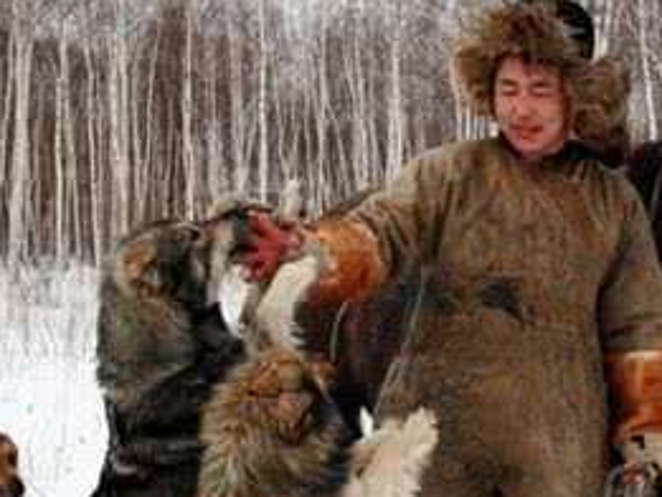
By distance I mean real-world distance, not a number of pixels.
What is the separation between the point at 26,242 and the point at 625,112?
28.3 m

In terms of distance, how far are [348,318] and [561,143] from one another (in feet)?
4.44

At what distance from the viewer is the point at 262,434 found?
321 cm

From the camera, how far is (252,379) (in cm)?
331

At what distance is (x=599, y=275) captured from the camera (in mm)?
3244

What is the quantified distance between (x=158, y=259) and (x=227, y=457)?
29.8 inches

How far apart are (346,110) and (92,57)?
764 cm

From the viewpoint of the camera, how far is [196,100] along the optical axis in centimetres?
3253

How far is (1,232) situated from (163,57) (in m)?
6.45

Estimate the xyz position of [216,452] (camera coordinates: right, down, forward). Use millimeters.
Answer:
(-300, 541, 3287)

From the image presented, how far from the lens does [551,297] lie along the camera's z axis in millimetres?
3174

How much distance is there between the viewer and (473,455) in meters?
3.17

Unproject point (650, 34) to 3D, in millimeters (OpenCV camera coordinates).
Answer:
(5790, -3888, 22012)

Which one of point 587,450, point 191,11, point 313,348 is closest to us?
point 587,450

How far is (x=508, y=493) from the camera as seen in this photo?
3.15m

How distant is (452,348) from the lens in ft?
10.5

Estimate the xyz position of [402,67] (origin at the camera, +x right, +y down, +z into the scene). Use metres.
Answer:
(1.53, -3.88, 26.38)

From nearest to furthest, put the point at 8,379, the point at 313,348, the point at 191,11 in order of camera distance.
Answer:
the point at 313,348 → the point at 8,379 → the point at 191,11

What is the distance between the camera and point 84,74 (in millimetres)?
31990

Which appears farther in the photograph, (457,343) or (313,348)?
(313,348)

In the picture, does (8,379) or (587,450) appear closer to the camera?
(587,450)

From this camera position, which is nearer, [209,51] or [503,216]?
[503,216]

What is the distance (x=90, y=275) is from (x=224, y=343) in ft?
78.8
